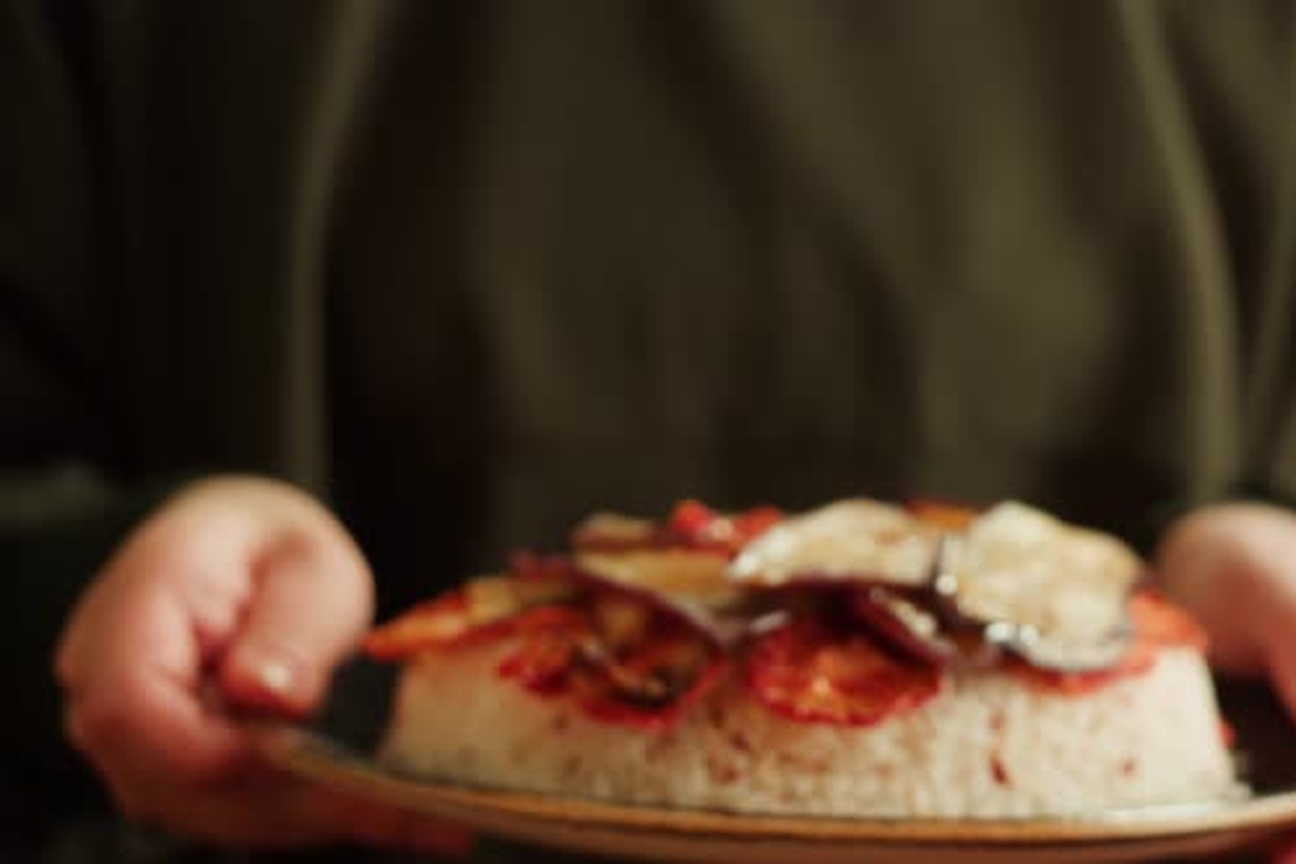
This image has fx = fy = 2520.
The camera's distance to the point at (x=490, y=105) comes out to 0.883 m.
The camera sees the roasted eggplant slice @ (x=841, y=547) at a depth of 0.599 m.
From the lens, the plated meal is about 0.579 m away.
